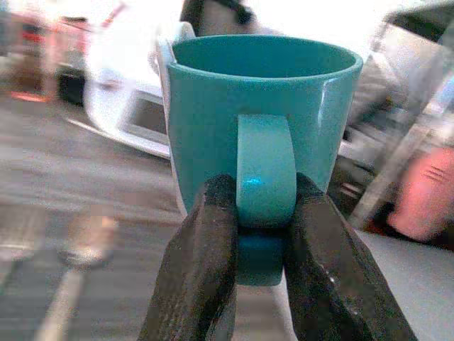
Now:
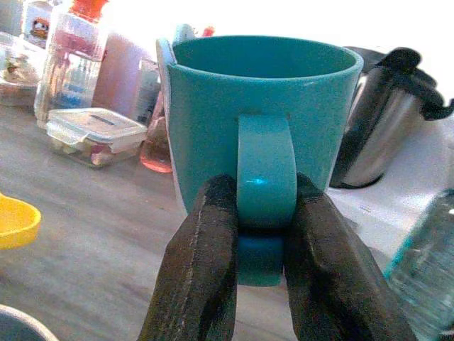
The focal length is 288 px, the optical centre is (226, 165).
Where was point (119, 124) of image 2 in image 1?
out of view
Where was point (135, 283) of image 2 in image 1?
[20, 167]
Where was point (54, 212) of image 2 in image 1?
out of view
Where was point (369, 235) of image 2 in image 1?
hidden
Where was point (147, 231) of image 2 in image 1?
[26, 139]
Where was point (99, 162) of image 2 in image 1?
out of view
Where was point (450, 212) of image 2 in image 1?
hidden
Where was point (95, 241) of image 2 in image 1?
out of view
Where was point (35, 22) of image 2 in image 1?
out of view
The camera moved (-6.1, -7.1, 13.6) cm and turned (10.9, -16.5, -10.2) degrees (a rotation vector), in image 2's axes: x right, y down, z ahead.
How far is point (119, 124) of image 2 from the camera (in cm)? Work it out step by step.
Match in image 1: out of view, so can't triangulate
Depth ≈ 49.7 cm
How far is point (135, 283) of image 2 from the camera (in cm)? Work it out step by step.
Match in image 1: (20, 167)
Lens distortion: small
Without the rotation = (20, 167) rotated by (-10.9, 16.5, 10.2) degrees = (123, 193)
Disparity in y = 193 − 283 = -90 px
Pixels from centre = 193 − 165 = 28 px
Depth = (focal length × move down − pixels from centre × move ahead) ÷ disparity = (288 × (-7.1) − 28 × 13.6) ÷ (-90) = (-2044.8 − 380.8) ÷ (-90) = -2425.6 ÷ (-90) = 27.0 cm
